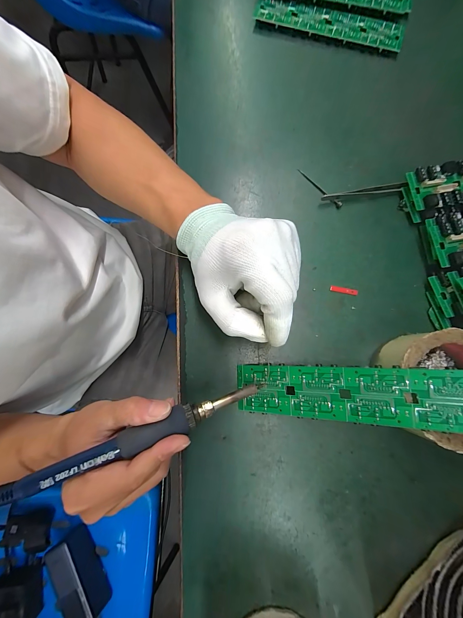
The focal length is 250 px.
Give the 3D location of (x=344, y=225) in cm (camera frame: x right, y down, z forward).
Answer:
(12.1, -8.9, 26.6)

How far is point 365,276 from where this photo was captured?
25.4 cm

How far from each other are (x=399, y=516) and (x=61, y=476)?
0.890 ft

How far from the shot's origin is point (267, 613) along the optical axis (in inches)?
7.80

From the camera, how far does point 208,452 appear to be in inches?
8.92

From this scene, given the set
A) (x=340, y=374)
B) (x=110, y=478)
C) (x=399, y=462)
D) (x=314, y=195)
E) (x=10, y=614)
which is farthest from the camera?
(x=10, y=614)

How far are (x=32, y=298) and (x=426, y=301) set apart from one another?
1.224 ft

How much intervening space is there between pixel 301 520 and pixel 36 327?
0.955ft

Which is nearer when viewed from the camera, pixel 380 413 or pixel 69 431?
pixel 380 413

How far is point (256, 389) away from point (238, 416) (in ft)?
0.12

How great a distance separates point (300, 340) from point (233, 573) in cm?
20.6

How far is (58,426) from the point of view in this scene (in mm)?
224

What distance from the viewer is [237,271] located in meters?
0.16

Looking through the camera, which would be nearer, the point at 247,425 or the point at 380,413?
the point at 380,413

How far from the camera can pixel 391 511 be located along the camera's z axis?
0.706 ft

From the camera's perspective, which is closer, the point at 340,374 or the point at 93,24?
the point at 340,374

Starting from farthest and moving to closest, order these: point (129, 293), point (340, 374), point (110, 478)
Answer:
point (129, 293), point (340, 374), point (110, 478)

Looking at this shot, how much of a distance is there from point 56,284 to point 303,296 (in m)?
0.24

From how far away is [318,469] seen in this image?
22.2cm

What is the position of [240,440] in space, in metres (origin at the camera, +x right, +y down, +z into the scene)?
(0.008, 0.121, 0.229)

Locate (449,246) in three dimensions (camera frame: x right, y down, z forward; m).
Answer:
(0.207, -0.059, 0.236)

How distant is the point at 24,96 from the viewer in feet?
0.66

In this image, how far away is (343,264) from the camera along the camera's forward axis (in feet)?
0.84
